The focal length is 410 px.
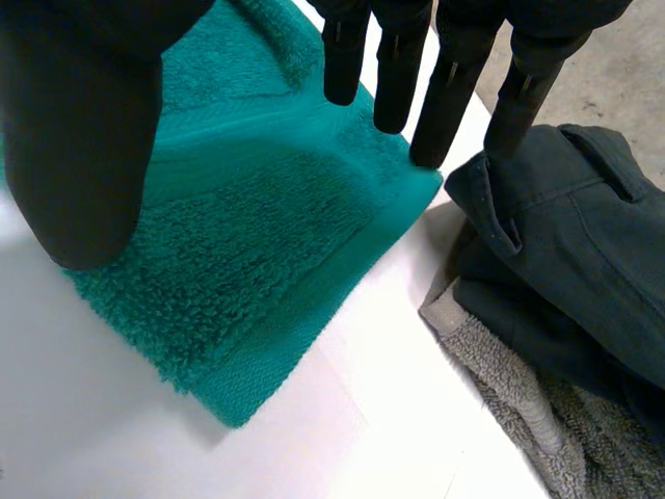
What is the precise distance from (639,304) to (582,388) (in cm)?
7.3

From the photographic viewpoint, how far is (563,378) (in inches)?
8.73

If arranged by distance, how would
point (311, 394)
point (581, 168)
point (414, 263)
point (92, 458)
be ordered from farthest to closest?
point (414, 263), point (581, 168), point (311, 394), point (92, 458)

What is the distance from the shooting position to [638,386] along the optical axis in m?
0.203

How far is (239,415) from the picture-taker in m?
0.137

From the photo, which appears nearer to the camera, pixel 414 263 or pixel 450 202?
pixel 414 263

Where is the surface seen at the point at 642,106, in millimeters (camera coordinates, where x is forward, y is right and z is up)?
(510, 395, 176)

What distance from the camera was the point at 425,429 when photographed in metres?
0.196

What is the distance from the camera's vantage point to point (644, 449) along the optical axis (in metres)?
0.216

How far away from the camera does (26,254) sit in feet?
0.390

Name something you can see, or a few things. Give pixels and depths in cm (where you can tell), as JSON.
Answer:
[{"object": "grey terry towel", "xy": [520, 406], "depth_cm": 22.2}, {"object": "green terry towel", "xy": [261, 239]}, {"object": "dark blue-grey garment", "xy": [582, 270], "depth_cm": 18.3}]

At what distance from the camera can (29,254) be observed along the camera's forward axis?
0.119 metres

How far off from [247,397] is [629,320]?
0.160m

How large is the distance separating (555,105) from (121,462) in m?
0.635

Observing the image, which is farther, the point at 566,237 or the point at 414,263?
the point at 414,263

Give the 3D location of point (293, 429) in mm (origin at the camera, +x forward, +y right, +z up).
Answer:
(150, -13, -68)

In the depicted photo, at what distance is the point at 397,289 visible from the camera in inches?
9.17

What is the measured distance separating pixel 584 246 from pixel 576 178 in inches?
1.38
